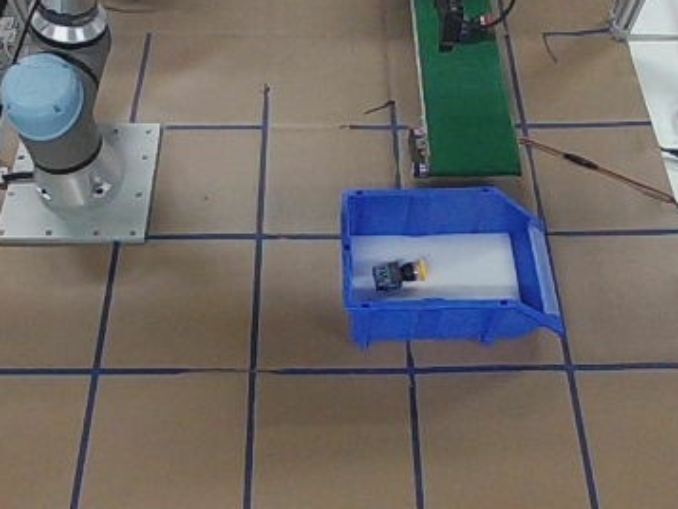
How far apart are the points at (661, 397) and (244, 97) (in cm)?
88.3
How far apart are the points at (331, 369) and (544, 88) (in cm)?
70.2
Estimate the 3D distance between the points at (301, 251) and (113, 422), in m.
0.396
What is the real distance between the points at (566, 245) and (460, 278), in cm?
20.5
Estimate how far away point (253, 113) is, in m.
1.312
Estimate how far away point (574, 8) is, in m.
1.447
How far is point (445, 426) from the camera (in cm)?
101.6
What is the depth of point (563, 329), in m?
1.079
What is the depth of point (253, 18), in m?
1.444
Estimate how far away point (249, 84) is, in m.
1.350
